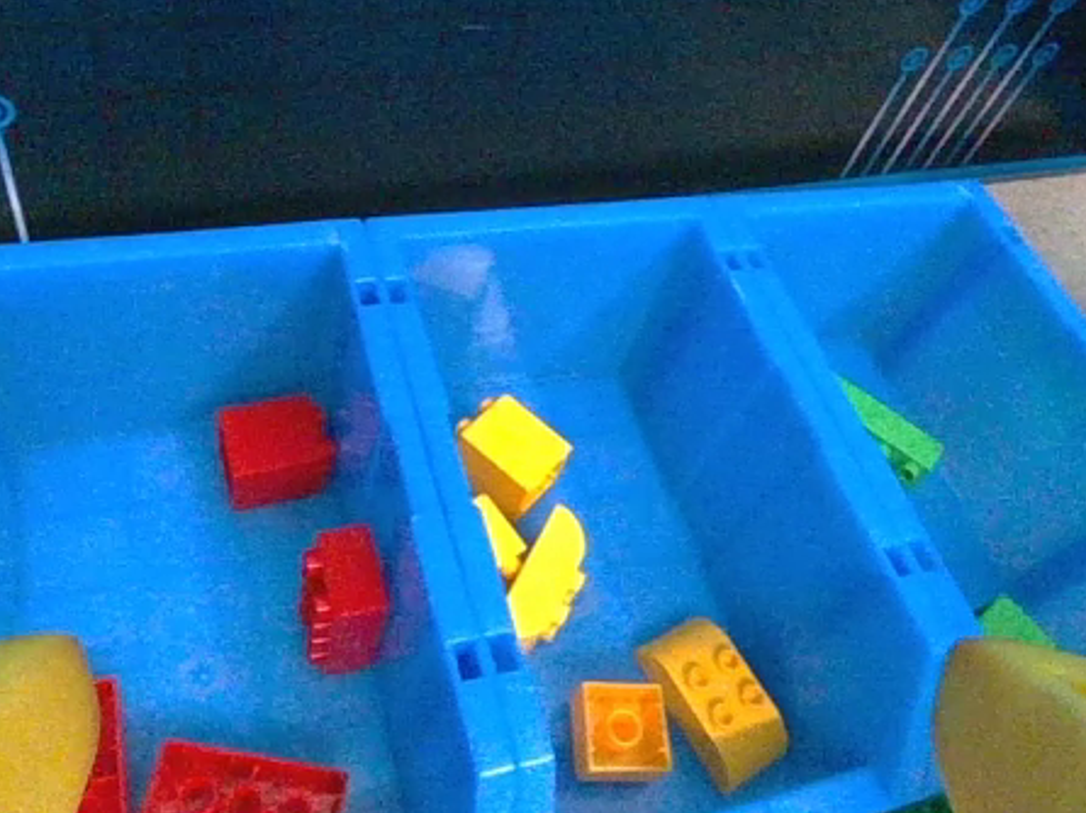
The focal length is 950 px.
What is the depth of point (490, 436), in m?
0.40
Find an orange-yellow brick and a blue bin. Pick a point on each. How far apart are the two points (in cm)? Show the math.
Orange-yellow brick: pixel (717, 697), depth ≈ 36.3 cm
Blue bin: pixel (71, 366), depth ≈ 36.0 cm
Offset across the image ≈ 27.8 cm
Depth offset = 36.3 - 36.0 = 0.3 cm
Straight-line distance = √(offset across the image² + depth offset²) = √(27.8² + 0.3²) = 27.8 cm
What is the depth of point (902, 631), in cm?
30.6
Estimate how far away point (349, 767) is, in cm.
34.4
